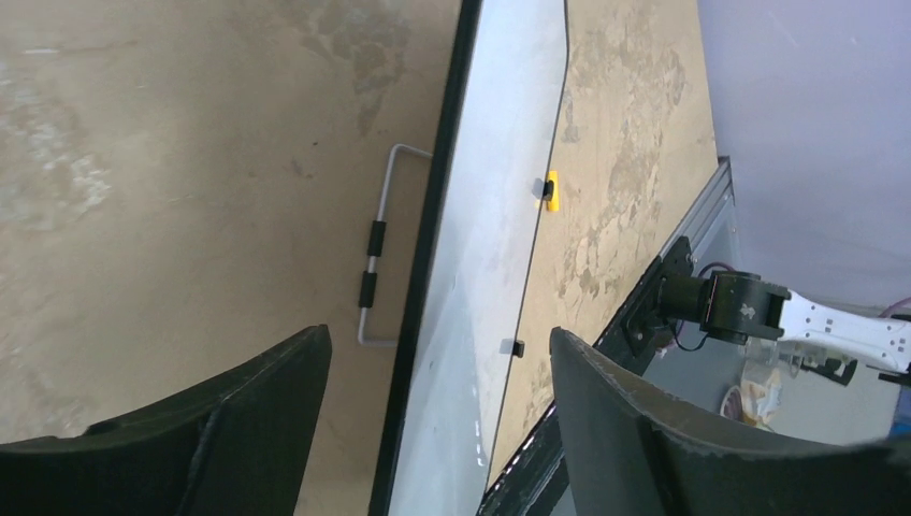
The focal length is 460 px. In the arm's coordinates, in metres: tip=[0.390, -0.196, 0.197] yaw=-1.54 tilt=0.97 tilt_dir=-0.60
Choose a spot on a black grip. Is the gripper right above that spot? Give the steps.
Black grip: pixel (369, 280)
Where the gripper would land: (254, 274)
Offset right in the image ≈ 0.081 m
Offset up in the image ≈ -0.010 m
Image right, in the arm's axes = (cos(yaw), sin(yaw)) = (cos(-1.54), sin(-1.54)) = (0.031, -1.000)
Image up, in the arm's axes = (-sin(yaw), cos(yaw)) = (1.000, 0.031)
Move = offset right × image right + offset up × image up = 0.081 × (0.031, -1.000) + (-0.010) × (1.000, 0.031) = (-0.007, -0.081) m
Goal = tip + move = (0.390, -0.196) + (-0.007, -0.081) = (0.383, -0.277) m
Distance to move = √((-0.007)² + (-0.081)²) = 0.081 m
Lined up (within 0.02 m)? 0.081 ≥ 0.02, so no
